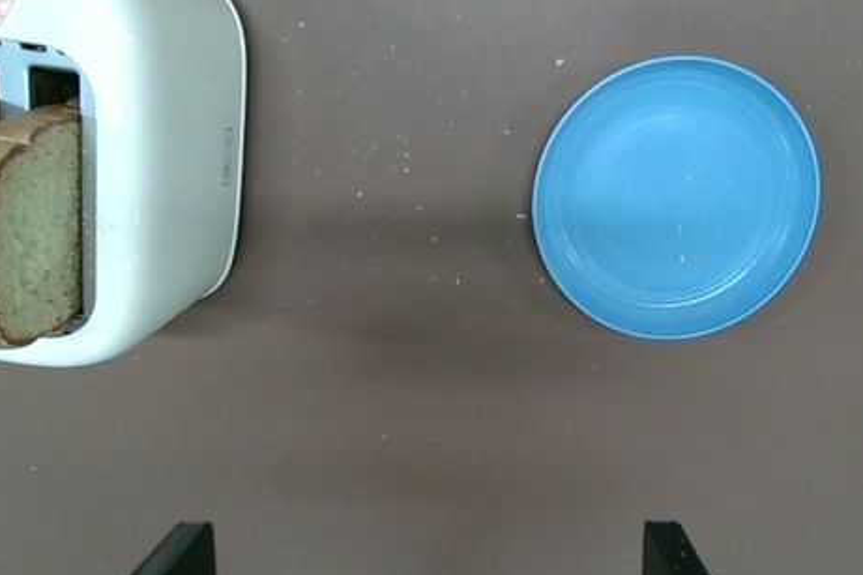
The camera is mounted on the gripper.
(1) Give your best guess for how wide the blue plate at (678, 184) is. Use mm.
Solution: 199
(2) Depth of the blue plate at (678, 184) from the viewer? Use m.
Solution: 0.514
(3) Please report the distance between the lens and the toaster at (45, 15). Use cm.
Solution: 34.0
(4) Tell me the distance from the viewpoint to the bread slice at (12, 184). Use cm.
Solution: 31.1
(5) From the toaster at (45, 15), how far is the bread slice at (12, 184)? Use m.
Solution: 0.088
